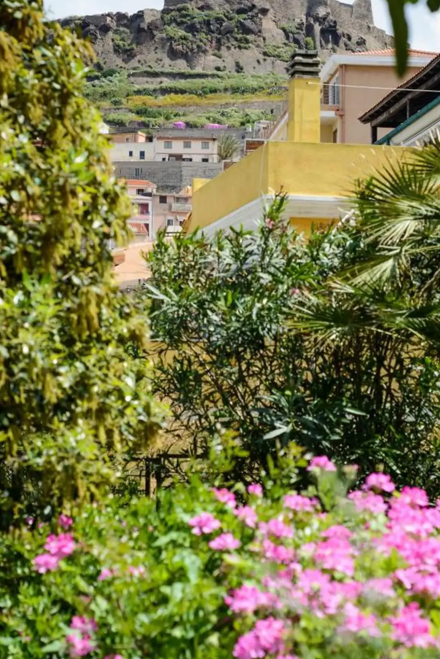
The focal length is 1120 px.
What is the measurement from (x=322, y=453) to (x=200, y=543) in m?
4.37

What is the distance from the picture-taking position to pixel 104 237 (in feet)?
17.2

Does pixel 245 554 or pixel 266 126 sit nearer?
pixel 245 554

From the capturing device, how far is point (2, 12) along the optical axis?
5005mm

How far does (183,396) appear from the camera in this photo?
8950 millimetres

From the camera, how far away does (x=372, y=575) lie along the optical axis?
365 cm

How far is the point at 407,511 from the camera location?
158 inches

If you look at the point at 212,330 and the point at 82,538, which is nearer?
the point at 82,538

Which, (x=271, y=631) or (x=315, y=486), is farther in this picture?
(x=315, y=486)

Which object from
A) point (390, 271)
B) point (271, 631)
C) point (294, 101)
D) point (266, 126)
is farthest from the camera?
point (266, 126)

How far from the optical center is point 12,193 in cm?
475

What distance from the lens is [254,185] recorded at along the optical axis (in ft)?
62.1

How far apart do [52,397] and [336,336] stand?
403 cm

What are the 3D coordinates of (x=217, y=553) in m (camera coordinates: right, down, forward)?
(-0.01, 0.80, 4.02)

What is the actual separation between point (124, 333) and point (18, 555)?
3.71 feet

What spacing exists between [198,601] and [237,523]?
0.49m

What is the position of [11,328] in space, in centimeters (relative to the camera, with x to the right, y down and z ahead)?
(-84, -1, 454)

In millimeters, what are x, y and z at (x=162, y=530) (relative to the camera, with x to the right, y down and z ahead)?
(-217, 757, 4219)

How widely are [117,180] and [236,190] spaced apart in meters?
14.9

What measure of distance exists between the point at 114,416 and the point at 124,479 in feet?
10.6

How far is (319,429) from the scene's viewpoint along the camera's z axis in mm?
8201

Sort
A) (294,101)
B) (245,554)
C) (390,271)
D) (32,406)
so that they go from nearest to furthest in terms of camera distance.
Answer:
(245,554) → (32,406) → (390,271) → (294,101)

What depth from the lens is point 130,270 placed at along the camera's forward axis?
43.7 m
